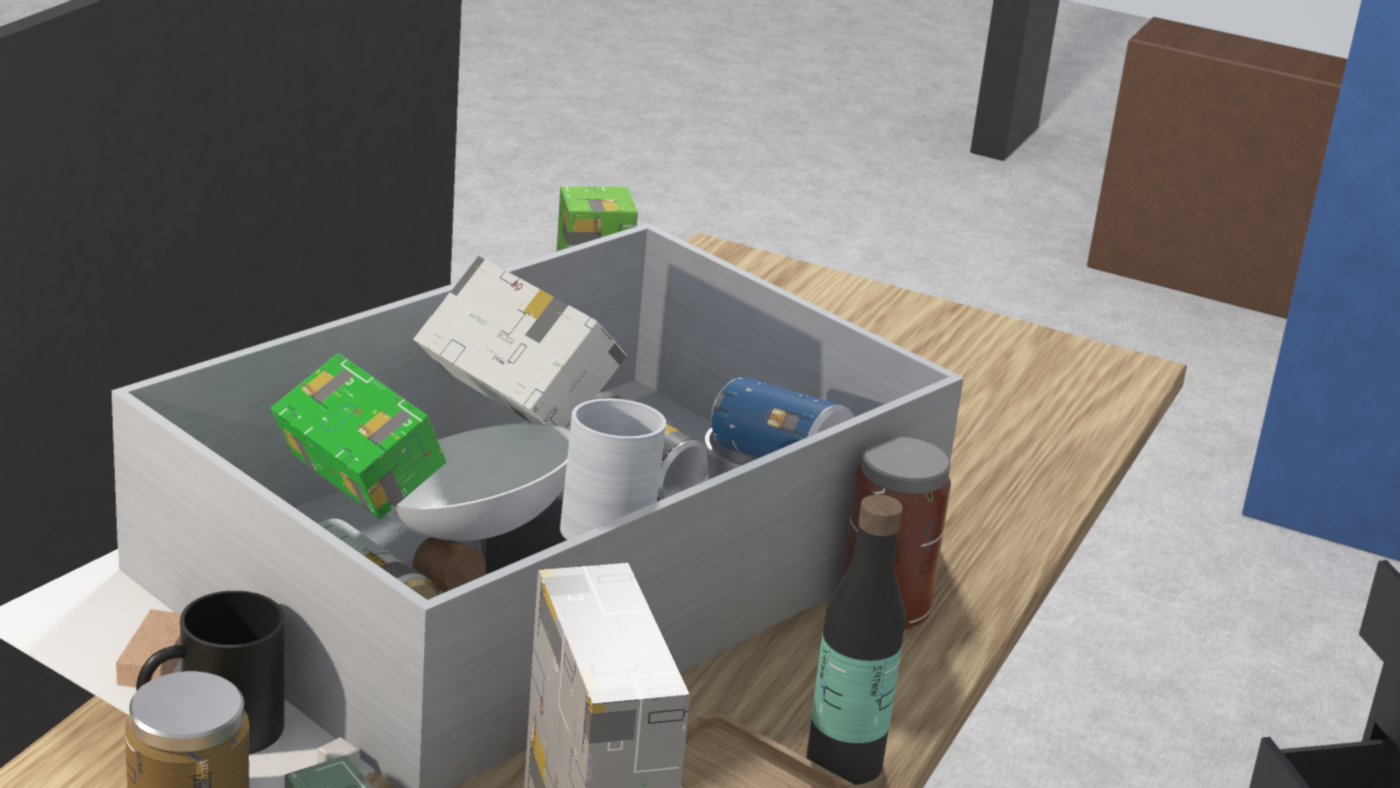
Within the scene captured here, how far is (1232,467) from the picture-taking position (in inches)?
152.11

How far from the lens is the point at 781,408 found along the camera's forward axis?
6.310 feet

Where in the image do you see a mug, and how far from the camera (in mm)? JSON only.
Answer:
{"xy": [235, 662], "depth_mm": 1626}

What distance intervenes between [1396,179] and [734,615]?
1.925 meters

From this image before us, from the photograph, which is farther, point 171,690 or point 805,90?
point 805,90

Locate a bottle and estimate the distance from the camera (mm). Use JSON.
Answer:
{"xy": [860, 652], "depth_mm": 1645}

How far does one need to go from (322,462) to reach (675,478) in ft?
1.177

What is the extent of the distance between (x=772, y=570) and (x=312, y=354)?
440mm

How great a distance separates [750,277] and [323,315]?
0.653 metres

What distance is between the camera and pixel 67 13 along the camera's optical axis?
1.990 m

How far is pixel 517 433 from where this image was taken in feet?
6.264

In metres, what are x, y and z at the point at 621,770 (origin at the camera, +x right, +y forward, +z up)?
(-0.051, 1.441, -0.243)

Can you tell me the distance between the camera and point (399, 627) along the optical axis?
158.7cm

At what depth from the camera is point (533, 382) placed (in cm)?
188.0

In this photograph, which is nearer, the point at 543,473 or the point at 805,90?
the point at 543,473

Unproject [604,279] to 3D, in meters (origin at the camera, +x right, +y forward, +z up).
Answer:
(-0.093, 2.161, 0.111)

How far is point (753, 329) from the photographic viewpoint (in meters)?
2.110

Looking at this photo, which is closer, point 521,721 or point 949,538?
point 521,721

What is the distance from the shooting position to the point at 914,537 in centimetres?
184.6
